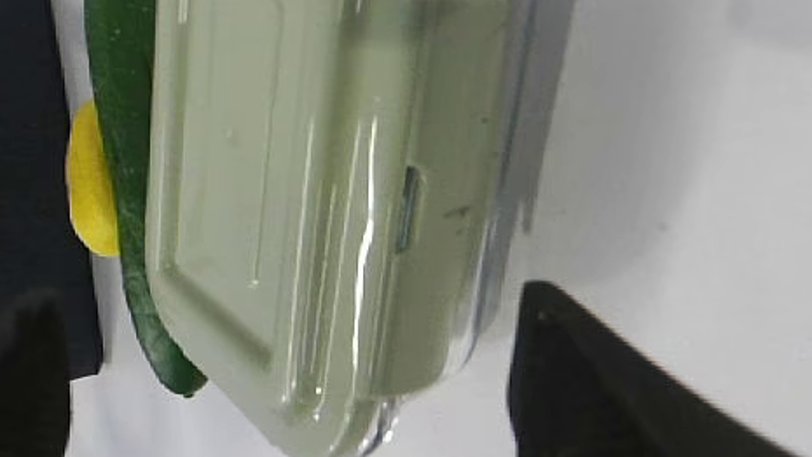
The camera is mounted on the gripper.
[request] From the jaws, how far left or right is the cucumber near [119, 0]? Roughly is fine.
[reply] Left: 6 cm.
[request] Please report the distance between the lens and the cucumber near [119, 0]. Roughly is fine.
[reply] Approximately 32 cm.
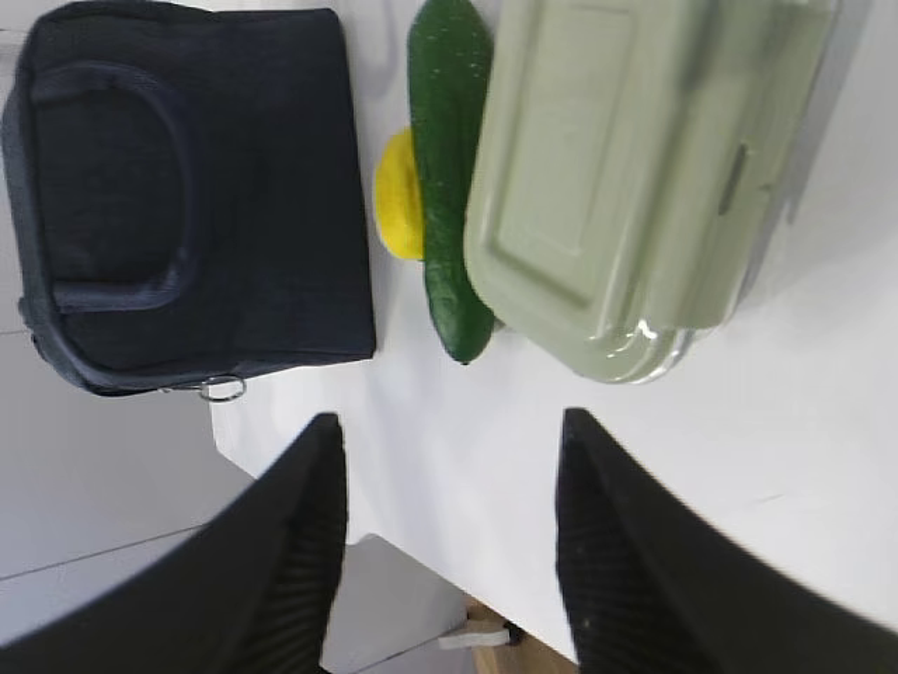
[request] From the jaws, how far left or right is the bag near [183, 153]? Roughly is fine.
[reply] Left: 12 cm.
[request] Please report the distance between the lens and the bag near [183, 153]. Roughly is fine.
[reply] Approximately 34 cm.
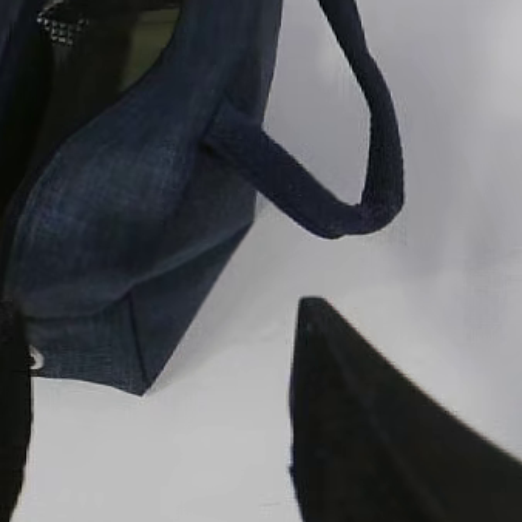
[request] From the jaws, how far left or right is the bag near [96, 0]? Roughly is fine.
[reply] Left: 3 cm.
[request] Please report the distance between the lens and the bag near [96, 0]. Roughly is fine.
[reply] Approximately 45 cm.
